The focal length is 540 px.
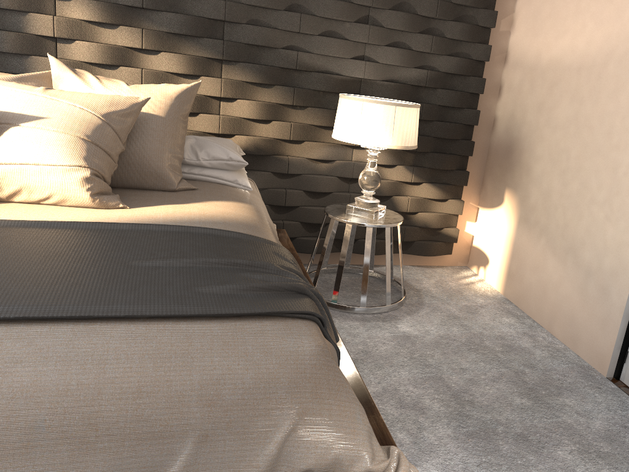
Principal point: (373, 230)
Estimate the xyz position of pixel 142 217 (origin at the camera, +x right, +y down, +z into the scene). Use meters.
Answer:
(-0.83, -0.05, 1.93)

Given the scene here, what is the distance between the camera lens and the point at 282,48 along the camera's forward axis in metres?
3.02

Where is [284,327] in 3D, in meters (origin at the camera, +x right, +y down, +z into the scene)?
(-0.23, 0.25, 1.37)

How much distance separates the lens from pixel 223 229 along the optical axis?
6.46 ft

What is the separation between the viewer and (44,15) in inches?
103

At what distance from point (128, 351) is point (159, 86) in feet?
5.22

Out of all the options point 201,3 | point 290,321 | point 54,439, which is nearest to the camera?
point 54,439

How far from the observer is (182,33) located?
111 inches

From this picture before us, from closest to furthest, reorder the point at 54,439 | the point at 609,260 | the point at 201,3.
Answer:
the point at 54,439 → the point at 609,260 → the point at 201,3

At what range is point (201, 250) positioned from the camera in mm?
1661

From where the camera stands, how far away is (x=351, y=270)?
3.44 metres

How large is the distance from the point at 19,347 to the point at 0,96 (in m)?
1.27

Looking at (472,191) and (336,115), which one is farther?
(472,191)

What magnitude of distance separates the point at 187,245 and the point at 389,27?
79.9 inches

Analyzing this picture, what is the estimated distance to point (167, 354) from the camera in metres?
1.19

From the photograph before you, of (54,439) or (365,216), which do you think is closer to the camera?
(54,439)

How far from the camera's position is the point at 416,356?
2498mm

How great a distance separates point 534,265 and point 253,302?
2107 millimetres

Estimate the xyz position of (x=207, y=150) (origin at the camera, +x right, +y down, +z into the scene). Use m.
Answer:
(-0.81, -0.39, 2.63)

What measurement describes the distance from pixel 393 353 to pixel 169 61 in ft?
6.23

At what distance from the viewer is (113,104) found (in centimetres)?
209

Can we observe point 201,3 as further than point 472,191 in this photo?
No

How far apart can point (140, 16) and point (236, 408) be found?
7.78ft
